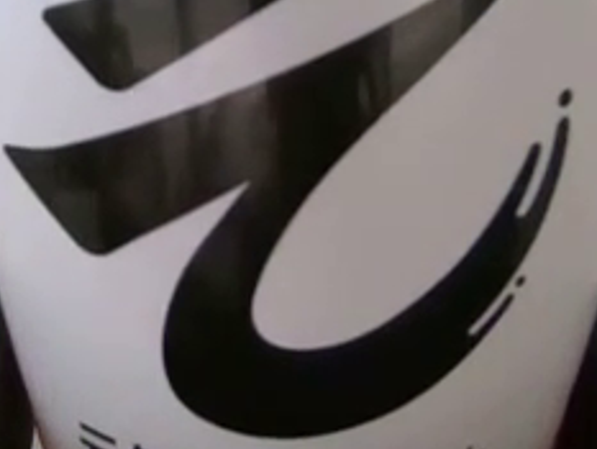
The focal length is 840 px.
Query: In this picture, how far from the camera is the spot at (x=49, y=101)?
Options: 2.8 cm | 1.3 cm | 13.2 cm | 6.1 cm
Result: 6.1 cm
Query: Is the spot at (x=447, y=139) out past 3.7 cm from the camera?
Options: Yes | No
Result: Yes
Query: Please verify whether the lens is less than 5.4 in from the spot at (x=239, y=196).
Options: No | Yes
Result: Yes
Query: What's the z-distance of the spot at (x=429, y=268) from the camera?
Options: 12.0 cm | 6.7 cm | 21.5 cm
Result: 6.7 cm
